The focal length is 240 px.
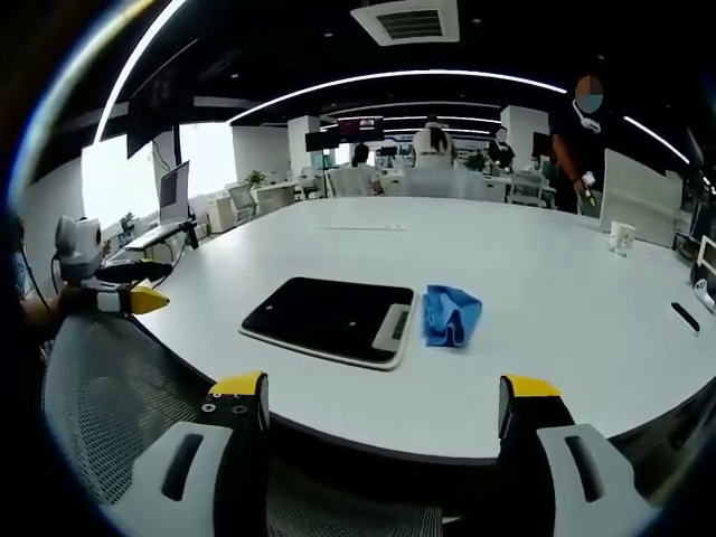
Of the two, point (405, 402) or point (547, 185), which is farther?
point (547, 185)

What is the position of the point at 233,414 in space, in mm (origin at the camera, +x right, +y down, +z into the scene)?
(-52, 55, 64)

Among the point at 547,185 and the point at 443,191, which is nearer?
the point at 443,191

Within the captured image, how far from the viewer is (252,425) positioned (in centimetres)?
6.1

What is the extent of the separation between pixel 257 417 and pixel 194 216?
1148 mm

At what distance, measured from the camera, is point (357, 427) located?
0.17m

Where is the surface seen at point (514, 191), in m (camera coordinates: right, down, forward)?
(1.932, -1.045, 2.626)

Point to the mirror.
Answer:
(330, 319)

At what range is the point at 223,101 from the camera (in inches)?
119.70

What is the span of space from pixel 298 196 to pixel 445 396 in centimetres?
488.6

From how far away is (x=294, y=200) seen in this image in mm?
4526

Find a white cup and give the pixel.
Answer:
(623, 236)

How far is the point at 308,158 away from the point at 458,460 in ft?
23.37

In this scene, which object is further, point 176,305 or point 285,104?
point 285,104

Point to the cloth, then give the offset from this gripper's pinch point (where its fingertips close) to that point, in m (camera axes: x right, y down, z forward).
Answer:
[451,314], offset (0.079, -0.004, 0.122)

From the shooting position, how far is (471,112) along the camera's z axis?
4840 mm

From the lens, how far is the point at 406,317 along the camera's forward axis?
0.972ft

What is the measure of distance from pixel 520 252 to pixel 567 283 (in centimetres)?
15.9

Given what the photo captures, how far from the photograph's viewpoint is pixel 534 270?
0.39m

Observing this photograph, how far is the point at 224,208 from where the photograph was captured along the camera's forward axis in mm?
3843
